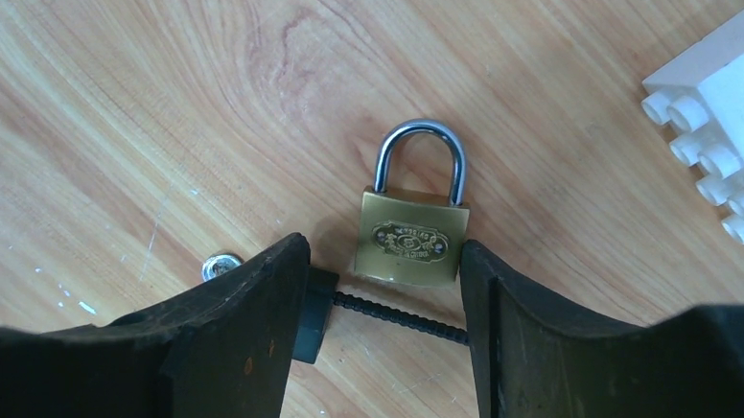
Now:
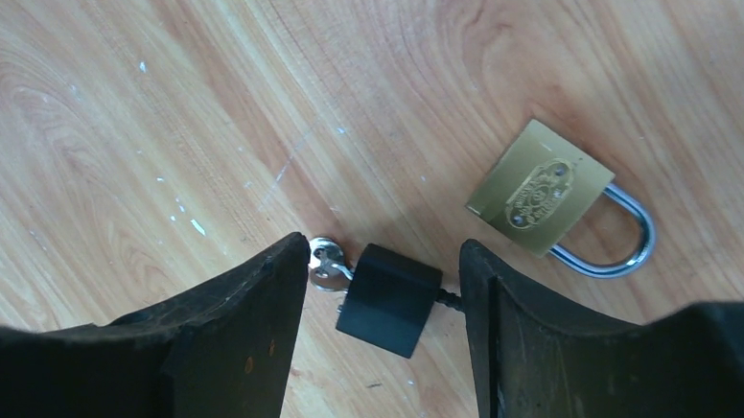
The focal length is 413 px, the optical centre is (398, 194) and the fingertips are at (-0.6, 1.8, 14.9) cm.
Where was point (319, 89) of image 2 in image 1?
[165, 158]
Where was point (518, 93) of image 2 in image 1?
[337, 130]
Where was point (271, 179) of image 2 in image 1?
[144, 249]
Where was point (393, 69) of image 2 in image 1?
[224, 128]
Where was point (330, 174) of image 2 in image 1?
[195, 233]
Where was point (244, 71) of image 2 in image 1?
[91, 153]
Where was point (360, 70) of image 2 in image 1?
[195, 134]
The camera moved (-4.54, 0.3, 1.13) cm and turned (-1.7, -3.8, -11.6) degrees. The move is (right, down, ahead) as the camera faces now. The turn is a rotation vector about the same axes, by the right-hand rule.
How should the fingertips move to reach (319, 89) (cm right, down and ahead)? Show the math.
Match in image 1: (165, 158)
Lens distortion: small
Corrected for the turn = (165, 158) rotated by (1.7, 3.8, 11.6) degrees = (211, 105)
Shift in x = 211 - 319 = -108 px
Pixels from centre = 211 - 398 = -187 px
Depth = (focal length * move right - pixels from centre * move ahead) / shift = (413 * (-4.54) - (-187) * 1.13) / (-108) = (-1875.02 - (-211.31)) / (-108) = -1663.71 / (-108) = 15.4 cm
Right of the camera = (x - centre x) * depth / focal length = (319 - 398) * 15.4 / 413 = -2.9 cm
Down from the camera = (y - centre y) * depth / focal length = (89 - 194) * 15.4 / 413 = -3.9 cm
From the fingertips = (right, down, depth) - fingertips = (-2.9, -3.9, 15.4) - (-0.6, 1.8, 14.9) = (-2.3, -5.7, 0.5) cm
Would closing now pinch that exact spot? no
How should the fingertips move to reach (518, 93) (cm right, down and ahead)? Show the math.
Match in image 1: (337, 130)
Lens distortion: small
Corrected for the turn = (337, 130) rotated by (1.7, 3.8, 11.6) degrees = (380, 110)
Shift in x = 380 - 518 = -138 px
Pixels from centre = 380 - 398 = -18 px
Depth = (focal length * move right - pixels from centre * move ahead) / shift = (413 * (-4.54) - (-18) * 1.13) / (-138) = (-1875.02 - (-20.34)) / (-138) = -1854.68 / (-138) = 13.4 cm
Right of the camera = (x - centre x) * depth / focal length = (518 - 398) * 13.4 / 413 = 3.9 cm
Down from the camera = (y - centre y) * depth / focal length = (93 - 194) * 13.4 / 413 = -3.3 cm
From the fingertips = (right, down, depth) - fingertips = (3.9, -3.3, 13.4) - (-0.6, 1.8, 14.9) = (4.5, -5.1, -1.5) cm
Would closing now pinch that exact spot? no
